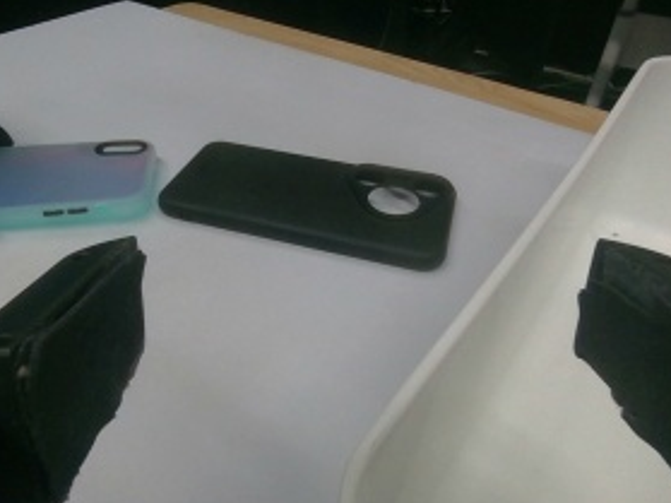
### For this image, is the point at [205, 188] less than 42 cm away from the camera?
yes

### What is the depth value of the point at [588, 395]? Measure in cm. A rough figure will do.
21 cm

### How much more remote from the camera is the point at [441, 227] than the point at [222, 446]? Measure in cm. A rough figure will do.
9 cm

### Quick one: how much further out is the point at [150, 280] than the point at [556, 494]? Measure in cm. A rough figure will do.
7 cm

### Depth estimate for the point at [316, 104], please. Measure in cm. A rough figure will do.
41 cm

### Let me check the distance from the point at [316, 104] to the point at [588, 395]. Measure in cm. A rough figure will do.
29 cm

